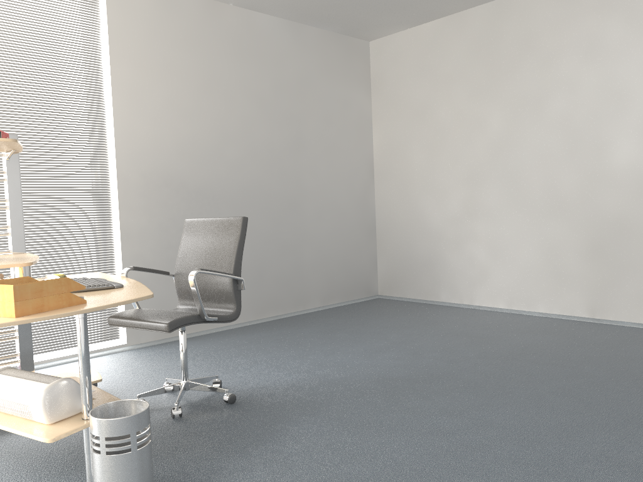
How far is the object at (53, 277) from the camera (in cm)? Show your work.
Opposite edges: (43, 278), (65, 275)
Actual span ≈ 13.1 cm
Span in the image = √((65 − 43)² + (278 − 275)²) = 22 px
Focal length ≈ 560 px
Distance from the camera = focal length × actual span / span in the image = 560 × 13.1 / 22 = 333.5 cm
